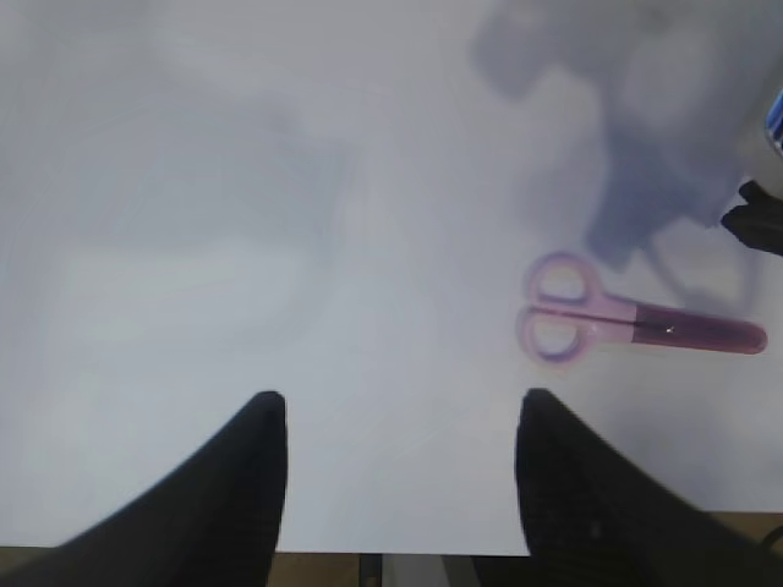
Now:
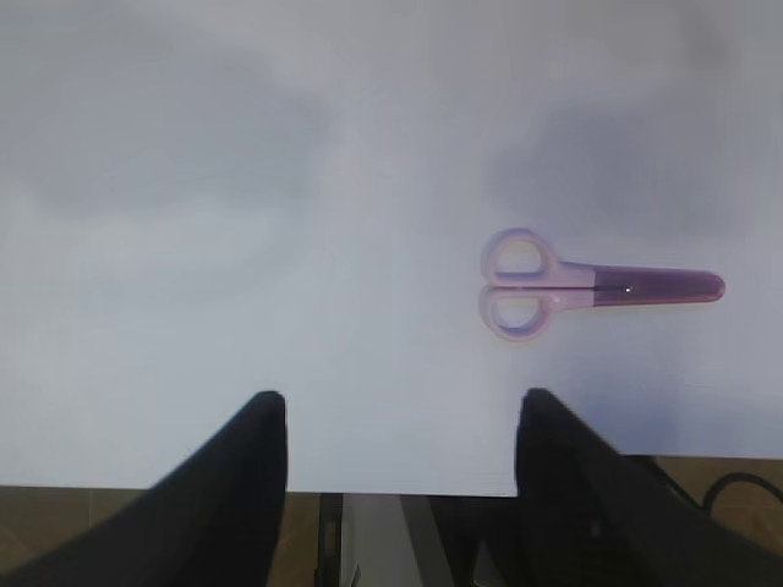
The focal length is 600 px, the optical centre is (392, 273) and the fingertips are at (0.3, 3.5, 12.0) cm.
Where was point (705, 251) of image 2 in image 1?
[749, 303]
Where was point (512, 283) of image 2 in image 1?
[552, 306]
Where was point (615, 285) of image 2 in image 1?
[656, 323]
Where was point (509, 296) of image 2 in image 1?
[547, 320]
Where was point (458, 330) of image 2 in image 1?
[495, 357]
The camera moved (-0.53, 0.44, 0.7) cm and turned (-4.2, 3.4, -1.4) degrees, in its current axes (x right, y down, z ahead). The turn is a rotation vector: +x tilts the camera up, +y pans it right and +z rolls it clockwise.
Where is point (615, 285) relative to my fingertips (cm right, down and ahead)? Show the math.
In image 1: (656, 323)
Lens distortion: small
Without the rotation = (656, 323) rotated by (4.2, -3.4, 1.4) degrees = (613, 284)
Shift in x = 613 - 615 = -2 px, too small to triangulate
Estimated depth: about 30.1 cm
Right of the camera = (x - centre x) * depth / focal length = (615 - 392) * 30.1 / 600 = 11.2 cm
Down from the camera = (y - centre y) * depth / focal length = (285 - 273) * 30.1 / 600 = 0.6 cm
Offset = (right, down, depth) - fingertips = (11.2, 0.6, 30.1) - (0.3, 3.5, 12.0) = (10.9, -2.9, 18.1) cm
Between the fingers? no
